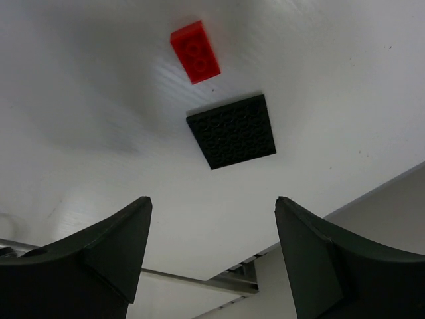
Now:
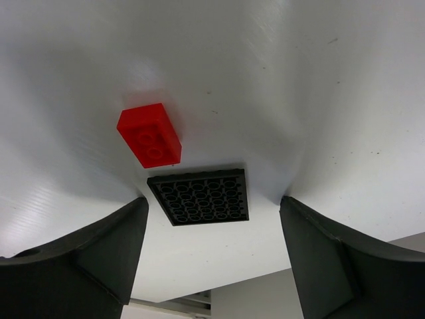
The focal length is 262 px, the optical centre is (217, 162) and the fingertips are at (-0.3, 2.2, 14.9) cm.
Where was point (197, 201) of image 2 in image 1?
[229, 136]
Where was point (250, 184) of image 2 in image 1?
[271, 111]
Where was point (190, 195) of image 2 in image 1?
[222, 130]
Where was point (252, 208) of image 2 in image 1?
[276, 138]
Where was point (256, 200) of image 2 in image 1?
[279, 128]
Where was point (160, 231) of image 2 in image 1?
[201, 178]
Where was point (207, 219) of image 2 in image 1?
[240, 157]
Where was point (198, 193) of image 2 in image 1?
[228, 126]
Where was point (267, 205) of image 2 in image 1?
[289, 133]
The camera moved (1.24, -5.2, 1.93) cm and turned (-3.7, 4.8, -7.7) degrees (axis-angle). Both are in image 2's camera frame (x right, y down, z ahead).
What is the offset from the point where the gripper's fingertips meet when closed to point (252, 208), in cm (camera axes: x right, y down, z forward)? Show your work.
Match in image 1: (276, 138)
Lens distortion: small
With the camera's turn undone = (276, 138) rotated by (3.7, -4.8, 7.7) degrees = (257, 128)
Shift in y = 128 - 208 = -80 px
Pixels from centre = 128 - 162 = -34 px
Depth = (focal length × move down - pixels from centre × move ahead) / shift = (262 × (-5.2) - (-34) × 1.93) / (-80) = (-1362.4 - (-65.62)) / (-80) = -1296.78 / (-80) = 16.2 cm
Right of the camera = (x - centre x) × depth / focal length = (252 - 217) × 16.2 / 262 = 2.2 cm
Down from the camera = (y - centre y) × depth / focal length = (208 - 162) × 16.2 / 262 = 2.8 cm
From the fingertips = (right, down, depth) - fingertips = (2.2, 2.8, 16.2) - (-0.3, 2.2, 14.9) = (2.5, 0.6, 1.3) cm
Between the fingers? maybe
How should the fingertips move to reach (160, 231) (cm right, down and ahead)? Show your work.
Match in image 1: (201, 178)
Lens distortion: small
With the camera's turn undone = (201, 178) rotated by (3.7, -4.8, 7.7) degrees = (178, 157)
Shift in y = 157 - 231 = -74 px
Pixels from centre = 157 - 162 = -5 px
Depth = (focal length × move down - pixels from centre × move ahead) / shift = (262 × (-5.2) - (-5) × 1.93) / (-74) = (-1362.4 - (-9.65)) / (-74) = -1352.75 / (-74) = 18.3 cm
Right of the camera = (x - centre x) × depth / focal length = (160 - 217) × 18.3 / 262 = -4.0 cm
Down from the camera = (y - centre y) × depth / focal length = (231 - 162) × 18.3 / 262 = 4.8 cm
From the fingertips = (right, down, depth) - fingertips = (-4.0, 4.8, 18.3) - (-0.3, 2.2, 14.9) = (-3.7, 2.6, 3.4) cm
Between the fingers? no
